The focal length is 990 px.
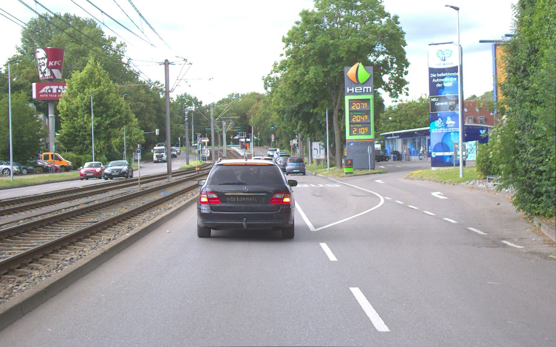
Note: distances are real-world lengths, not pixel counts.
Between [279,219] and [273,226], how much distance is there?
0.16 metres

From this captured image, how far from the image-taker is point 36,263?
13.2 m

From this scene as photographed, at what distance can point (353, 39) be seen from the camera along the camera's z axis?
238ft

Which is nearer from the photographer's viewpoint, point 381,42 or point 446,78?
point 446,78

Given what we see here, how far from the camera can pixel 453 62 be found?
5912 centimetres

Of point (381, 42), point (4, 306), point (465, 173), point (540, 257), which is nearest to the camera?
point (4, 306)

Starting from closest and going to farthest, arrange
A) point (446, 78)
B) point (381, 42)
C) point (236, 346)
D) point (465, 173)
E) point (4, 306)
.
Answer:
point (236, 346)
point (4, 306)
point (465, 173)
point (446, 78)
point (381, 42)

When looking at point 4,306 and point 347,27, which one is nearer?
point 4,306

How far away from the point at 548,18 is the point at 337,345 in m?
12.4

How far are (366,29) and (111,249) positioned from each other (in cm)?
6173

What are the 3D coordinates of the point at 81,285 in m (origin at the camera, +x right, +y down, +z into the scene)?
(-2.27, 1.34, 11.59)

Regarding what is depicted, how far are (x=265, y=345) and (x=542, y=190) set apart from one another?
48.3 feet

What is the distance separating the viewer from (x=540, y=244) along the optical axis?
17.5 metres

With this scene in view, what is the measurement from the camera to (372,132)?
72018 mm

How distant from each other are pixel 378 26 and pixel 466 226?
171 feet

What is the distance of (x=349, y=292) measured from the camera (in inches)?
442

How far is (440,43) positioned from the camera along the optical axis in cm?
5919

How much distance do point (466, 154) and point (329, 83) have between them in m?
22.4

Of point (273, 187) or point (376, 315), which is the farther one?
point (273, 187)

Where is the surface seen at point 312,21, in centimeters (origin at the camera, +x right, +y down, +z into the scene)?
(270, -1088, 7293)

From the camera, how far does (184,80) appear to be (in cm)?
6037

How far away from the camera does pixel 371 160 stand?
71.9 m

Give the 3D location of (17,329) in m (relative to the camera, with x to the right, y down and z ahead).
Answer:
(-2.23, 1.37, 8.57)
